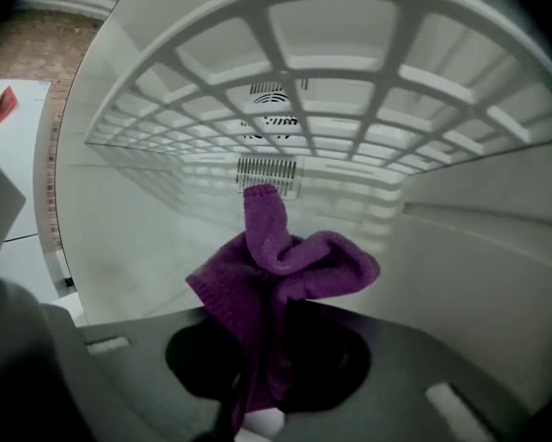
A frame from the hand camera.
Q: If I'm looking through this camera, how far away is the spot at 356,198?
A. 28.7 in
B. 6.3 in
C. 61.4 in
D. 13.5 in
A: B
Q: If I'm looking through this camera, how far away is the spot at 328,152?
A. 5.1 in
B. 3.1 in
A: A
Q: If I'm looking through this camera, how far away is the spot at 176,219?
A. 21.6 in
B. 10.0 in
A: B
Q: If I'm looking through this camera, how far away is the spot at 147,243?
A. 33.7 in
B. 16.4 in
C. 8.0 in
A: C
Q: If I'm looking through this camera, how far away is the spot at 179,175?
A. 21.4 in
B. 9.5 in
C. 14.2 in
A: B
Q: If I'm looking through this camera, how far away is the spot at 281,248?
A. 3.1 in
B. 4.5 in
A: A
